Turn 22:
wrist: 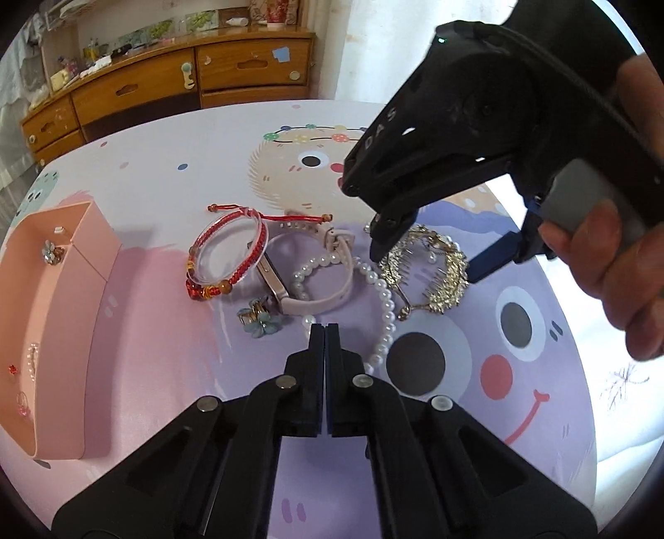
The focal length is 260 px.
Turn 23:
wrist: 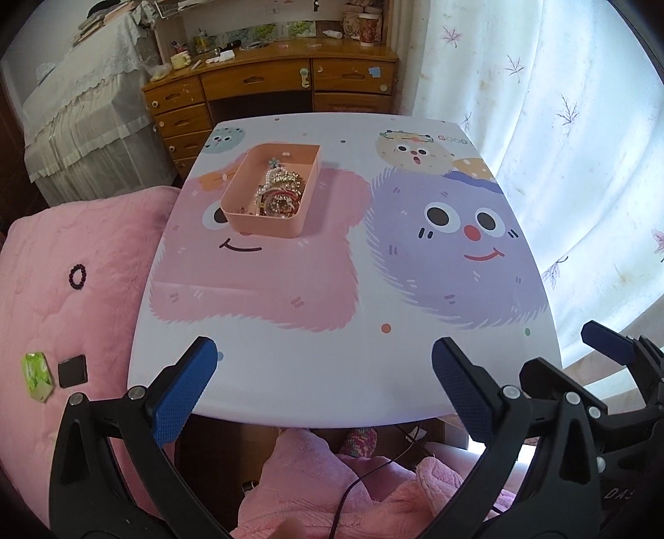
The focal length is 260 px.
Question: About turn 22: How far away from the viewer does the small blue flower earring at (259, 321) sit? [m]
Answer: Roughly 0.137 m.

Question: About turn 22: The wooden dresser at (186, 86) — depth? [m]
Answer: Depth: 0.555 m.

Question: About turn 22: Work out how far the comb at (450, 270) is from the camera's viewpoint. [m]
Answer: 0.178 m, roughly.

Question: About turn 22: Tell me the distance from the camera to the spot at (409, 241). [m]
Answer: That's 0.188 m.

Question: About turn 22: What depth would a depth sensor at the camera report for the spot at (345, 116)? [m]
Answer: Roughly 0.303 m from the viewpoint.

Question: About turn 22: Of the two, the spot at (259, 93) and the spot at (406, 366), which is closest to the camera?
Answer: The spot at (406, 366) is closer to the camera.

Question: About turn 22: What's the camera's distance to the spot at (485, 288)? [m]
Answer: 0.176 m.

